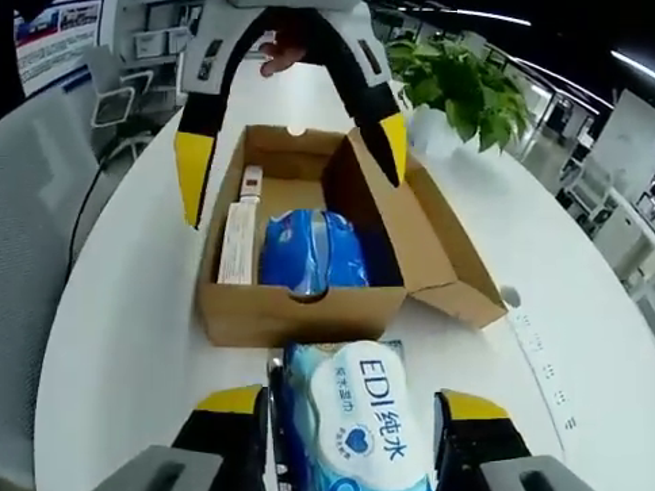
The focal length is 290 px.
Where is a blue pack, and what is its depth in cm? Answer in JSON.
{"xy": [313, 254], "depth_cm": 25.5}
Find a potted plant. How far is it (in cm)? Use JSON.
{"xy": [466, 100], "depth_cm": 51.8}
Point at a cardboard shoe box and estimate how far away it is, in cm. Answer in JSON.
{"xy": [237, 315], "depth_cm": 19.8}
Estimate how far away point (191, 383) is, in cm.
19.9
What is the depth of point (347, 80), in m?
0.146
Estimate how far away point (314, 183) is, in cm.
44.4
